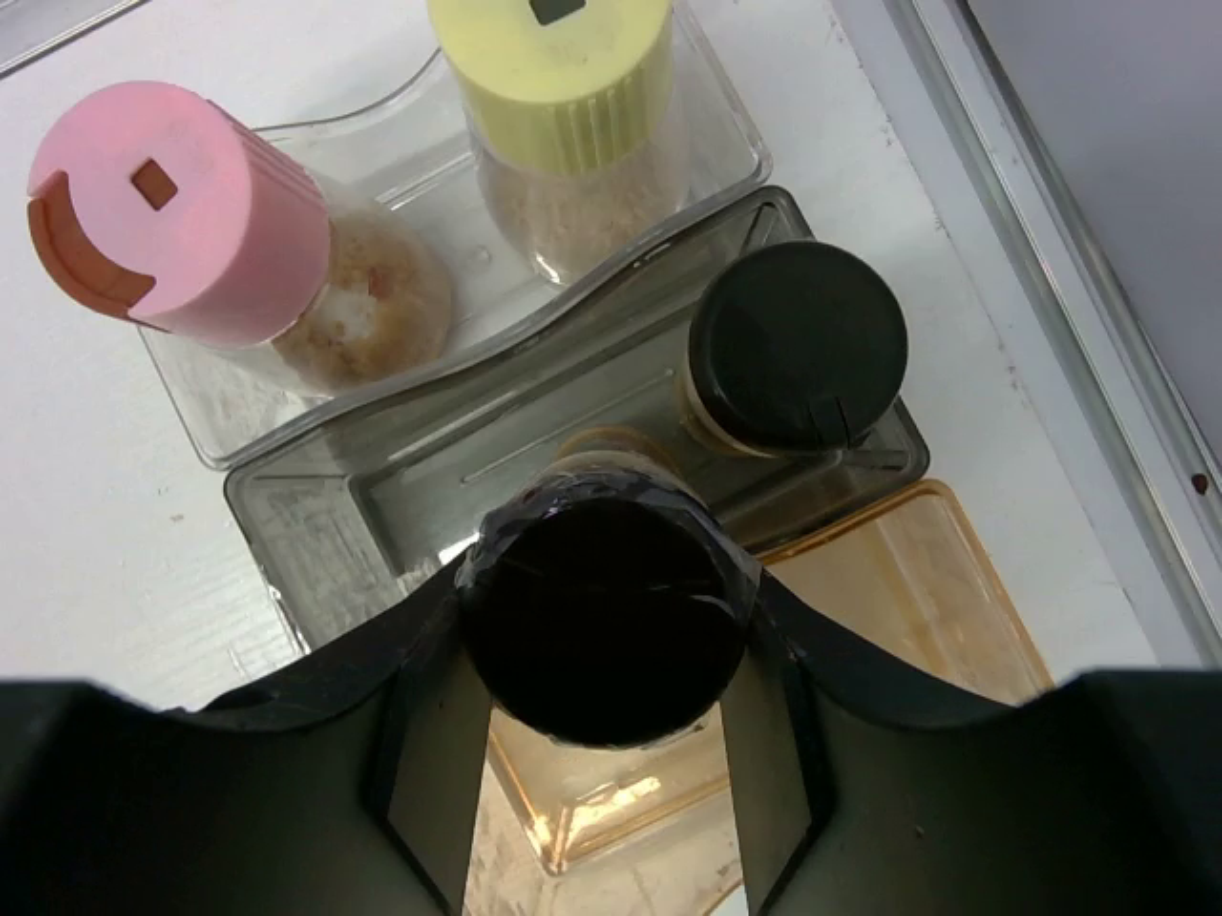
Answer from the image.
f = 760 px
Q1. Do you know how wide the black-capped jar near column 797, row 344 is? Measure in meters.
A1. roughly 0.040m

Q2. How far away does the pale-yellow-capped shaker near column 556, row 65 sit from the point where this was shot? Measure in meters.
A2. roughly 0.137m

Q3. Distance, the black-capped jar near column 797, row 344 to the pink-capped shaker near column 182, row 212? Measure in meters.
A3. roughly 0.118m

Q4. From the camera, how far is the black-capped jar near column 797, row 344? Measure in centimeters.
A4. roughly 13.7cm

